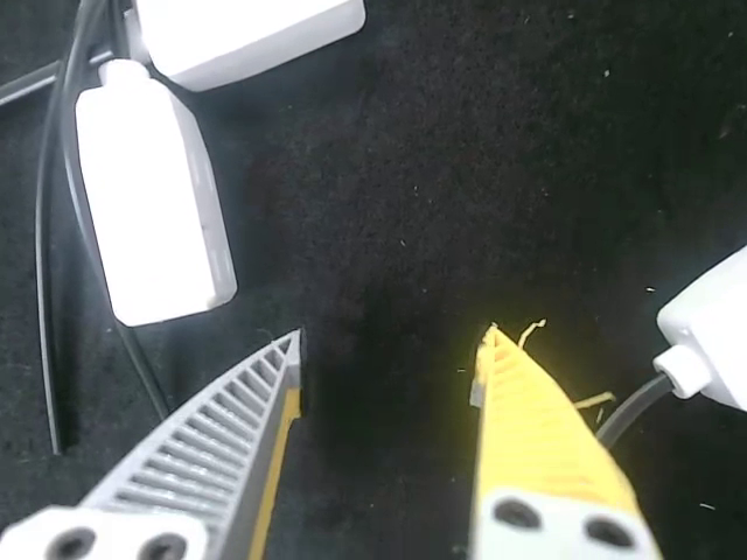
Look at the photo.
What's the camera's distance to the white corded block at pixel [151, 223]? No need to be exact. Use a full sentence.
From where the picture was taken, the white corded block at pixel [151, 223] is about 11 centimeters away.
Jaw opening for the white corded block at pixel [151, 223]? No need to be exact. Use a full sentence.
The white corded block at pixel [151, 223] has a width of 3 centimeters.
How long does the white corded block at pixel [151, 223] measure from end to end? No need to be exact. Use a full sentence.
The maximum extent of the white corded block at pixel [151, 223] is roughly 6 centimeters.
